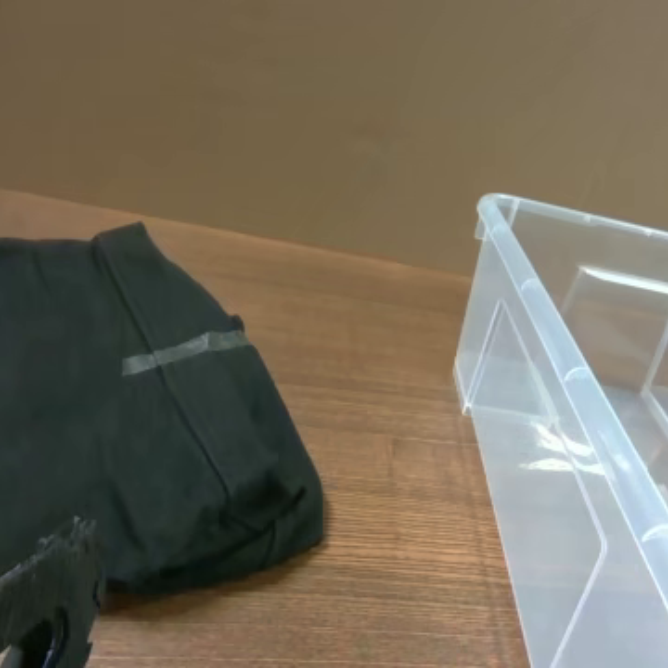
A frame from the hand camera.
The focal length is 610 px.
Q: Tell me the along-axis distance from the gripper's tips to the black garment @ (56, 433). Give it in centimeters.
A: 15.5 cm
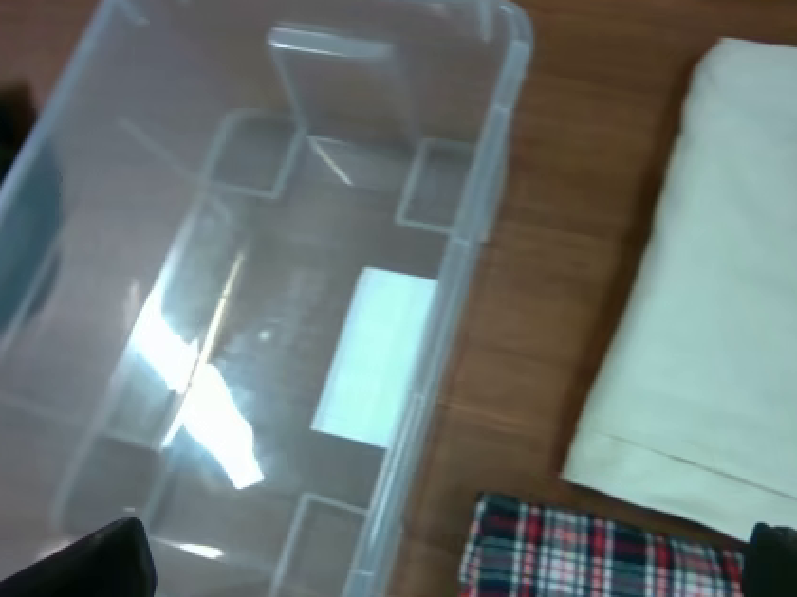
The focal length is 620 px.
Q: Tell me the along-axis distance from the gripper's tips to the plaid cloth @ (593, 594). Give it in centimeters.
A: 17.2 cm
